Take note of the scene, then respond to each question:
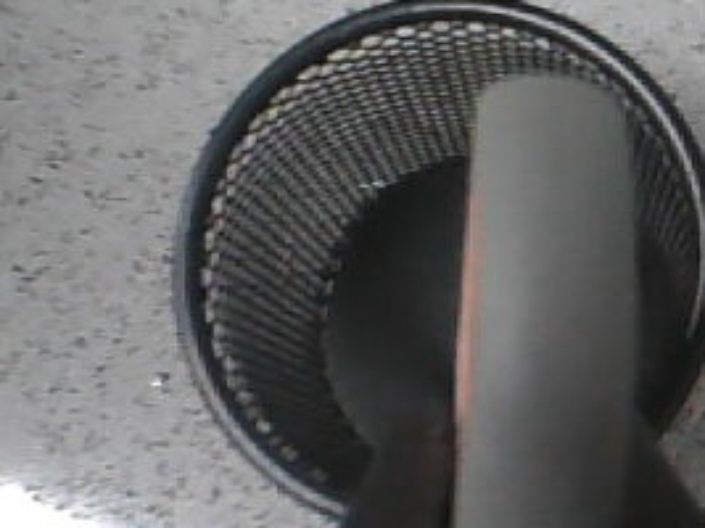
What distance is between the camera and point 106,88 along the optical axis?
1.082ft

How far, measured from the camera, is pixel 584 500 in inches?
3.24

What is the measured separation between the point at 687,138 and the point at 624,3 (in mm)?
112

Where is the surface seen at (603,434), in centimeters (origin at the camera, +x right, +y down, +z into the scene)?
(1.6, 1.1, 8.1)

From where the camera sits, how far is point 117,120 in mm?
328

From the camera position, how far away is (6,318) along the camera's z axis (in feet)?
1.06

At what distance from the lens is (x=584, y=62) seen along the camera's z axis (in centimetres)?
21.9

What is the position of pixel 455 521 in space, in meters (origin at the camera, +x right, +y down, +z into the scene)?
(0.007, 0.018, 0.090)

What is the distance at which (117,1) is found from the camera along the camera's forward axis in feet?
1.10

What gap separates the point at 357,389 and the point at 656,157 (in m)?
0.10

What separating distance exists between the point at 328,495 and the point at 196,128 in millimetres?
140

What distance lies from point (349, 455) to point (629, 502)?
0.16 m

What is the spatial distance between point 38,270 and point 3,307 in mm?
11

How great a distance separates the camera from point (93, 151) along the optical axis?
0.33 meters

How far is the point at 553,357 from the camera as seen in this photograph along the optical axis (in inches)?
3.10

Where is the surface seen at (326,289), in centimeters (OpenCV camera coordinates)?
(-0.6, 0.6, 29.5)

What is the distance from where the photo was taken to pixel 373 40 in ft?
0.74

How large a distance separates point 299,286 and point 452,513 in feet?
0.60
